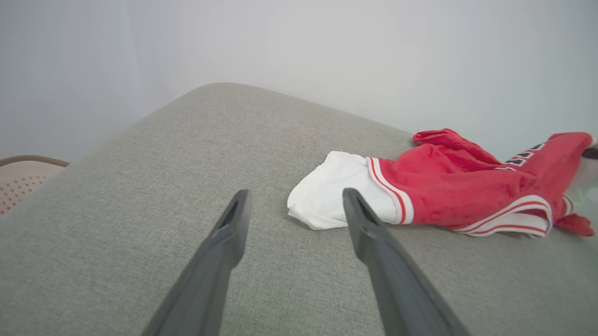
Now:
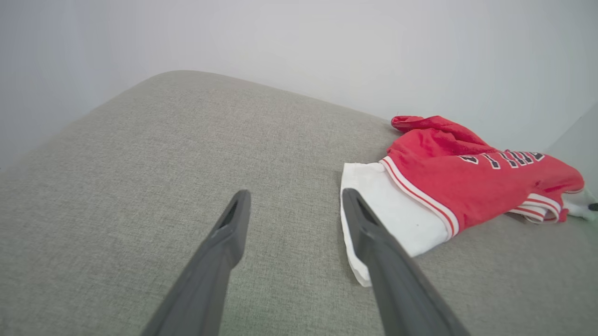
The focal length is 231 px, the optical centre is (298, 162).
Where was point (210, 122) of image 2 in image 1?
[253, 128]
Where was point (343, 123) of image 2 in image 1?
[371, 135]
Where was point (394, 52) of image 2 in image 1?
[422, 70]
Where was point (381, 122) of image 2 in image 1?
[408, 136]
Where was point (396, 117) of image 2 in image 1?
[419, 133]
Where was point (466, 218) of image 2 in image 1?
moved
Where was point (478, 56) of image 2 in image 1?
[507, 75]
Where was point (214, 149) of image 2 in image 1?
[258, 152]
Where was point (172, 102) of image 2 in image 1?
[219, 110]
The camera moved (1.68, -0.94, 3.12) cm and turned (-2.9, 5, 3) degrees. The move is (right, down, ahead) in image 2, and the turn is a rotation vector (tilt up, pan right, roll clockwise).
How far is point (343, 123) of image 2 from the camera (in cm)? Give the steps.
In image 1: (371, 135)
Lens distortion: small
Without the rotation = (371, 135) rotated by (2.9, -5, -3) degrees = (348, 121)
Parallax in x = 348 - 343 = 5 px, too small to triangulate
Depth by eye: about 37.7 cm
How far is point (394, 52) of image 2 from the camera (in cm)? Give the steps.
In image 1: (422, 70)
Lens distortion: small
Without the rotation = (422, 70) rotated by (2.9, -5, -3) degrees = (394, 54)
Parallax in y = 54 - 52 = 2 px, too small to triangulate
Depth by eye: about 53.1 cm
